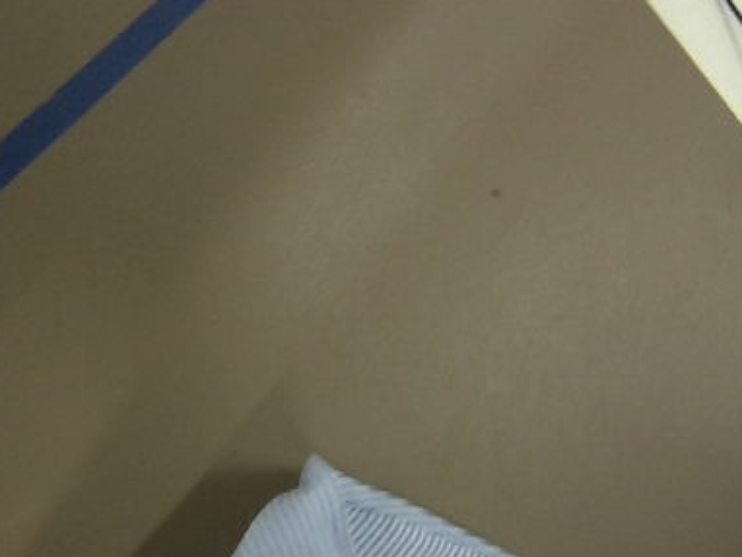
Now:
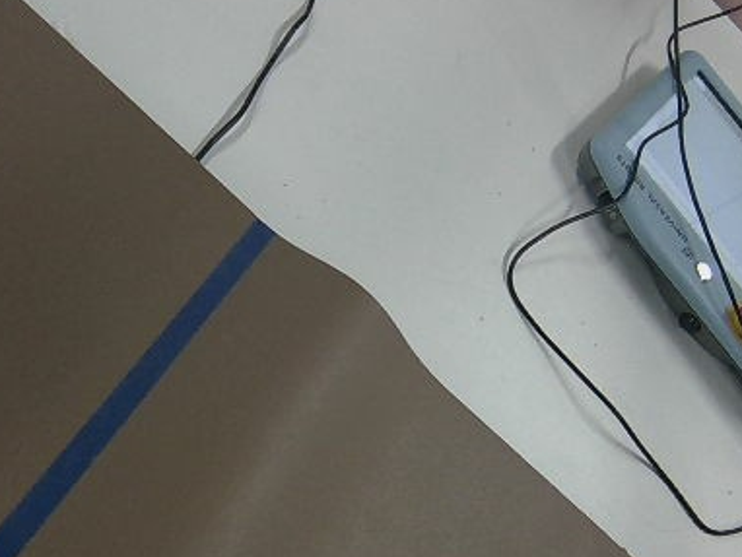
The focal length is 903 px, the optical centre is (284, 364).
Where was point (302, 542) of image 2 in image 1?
[452, 89]
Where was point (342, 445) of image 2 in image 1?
[506, 3]
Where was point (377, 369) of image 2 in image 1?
out of view
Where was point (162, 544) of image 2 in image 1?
[312, 57]
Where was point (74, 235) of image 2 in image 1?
out of view
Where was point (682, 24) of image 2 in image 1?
out of view
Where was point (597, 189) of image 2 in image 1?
out of view
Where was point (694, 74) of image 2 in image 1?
out of view
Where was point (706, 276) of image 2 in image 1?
out of view
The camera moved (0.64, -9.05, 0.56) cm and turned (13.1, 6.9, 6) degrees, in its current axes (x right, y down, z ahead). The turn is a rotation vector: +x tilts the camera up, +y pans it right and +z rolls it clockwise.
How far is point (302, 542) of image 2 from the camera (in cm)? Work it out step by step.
Match in image 1: (452, 89)
Lens distortion: small
With the camera's turn undone = (452, 89) rotated by (-13.1, -6.9, -6) degrees = (319, 296)
Parallax in y = 296 - 542 = -246 px
Pixels from centre = 296 - 364 = -68 px
Depth = (focal length · move down - pixels from centre · move ahead) / parallax = (903 · (-9.05) - (-68) · 0.56) / (-246) = (-8172.15 - (-38.08)) / (-246) = -8134.07 / (-246) = 33.1 cm
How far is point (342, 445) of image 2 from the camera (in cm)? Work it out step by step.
Match in image 1: (506, 3)
Lens distortion: small
With the camera's turn undone = (506, 3) rotated by (-13.1, -6.9, -6) degrees = (358, 217)
Parallax in y = 217 - 445 = -228 px
Pixels from centre = 217 - 364 = -147 px
Depth = (focal length · move down - pixels from centre · move ahead) / parallax = (903 · (-9.05) - (-147) · 0.56) / (-228) = (-8172.15 - (-82.32)) / (-228) = -8089.83 / (-228) = 35.5 cm
